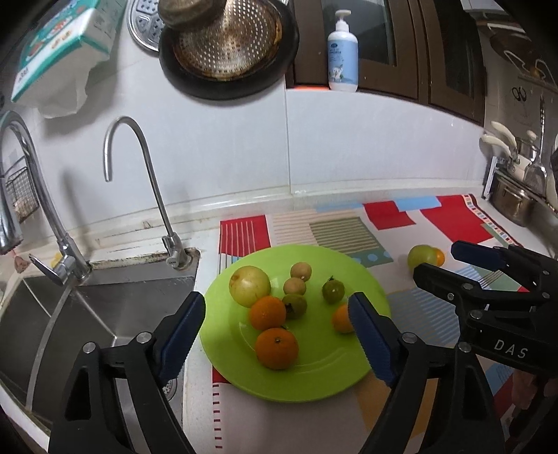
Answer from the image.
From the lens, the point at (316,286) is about 27.6 cm away.
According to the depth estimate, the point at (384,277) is 28.2 cm from the camera.
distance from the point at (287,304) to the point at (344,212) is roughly 26.2 cm
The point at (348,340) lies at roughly 20.3 cm from the camera.
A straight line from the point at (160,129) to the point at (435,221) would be 59.5 cm long.
